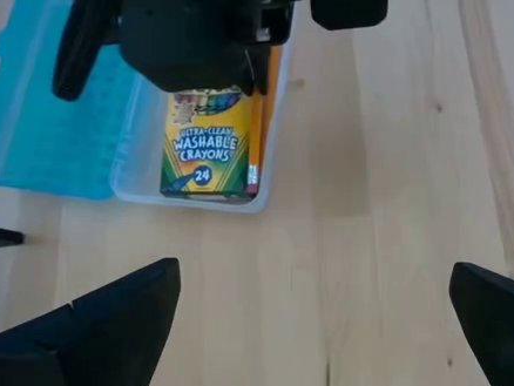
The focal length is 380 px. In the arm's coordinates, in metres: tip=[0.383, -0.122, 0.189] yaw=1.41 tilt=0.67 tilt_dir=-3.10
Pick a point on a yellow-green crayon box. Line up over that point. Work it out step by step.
Yellow-green crayon box: at (209, 113)
Going straight down, the gripper lands at: (334, 315)
Offset right in the picture ≈ -0.091 m
Offset up in the picture ≈ 0.152 m
Picture right, in the arm's axes = (cos(yaw), sin(yaw)) = (cos(1.41), sin(1.41)) = (0.160, 0.987)
Picture up, in the arm's axes = (-sin(yaw), cos(yaw)) = (-0.987, 0.160)
Move = offset right · picture right + offset up · picture up = -0.091 · (0.160, 0.987) + 0.152 · (-0.987, 0.160) = (-0.165, -0.065) m
Goal = tip + move = (0.383, -0.122) + (-0.165, -0.065) = (0.218, -0.187) m
Distance to move = √((-0.165)² + (-0.065)²) = 0.177 m
Lined up to begin with (within 0.02 m)? 0.177 ≥ 0.02, so no
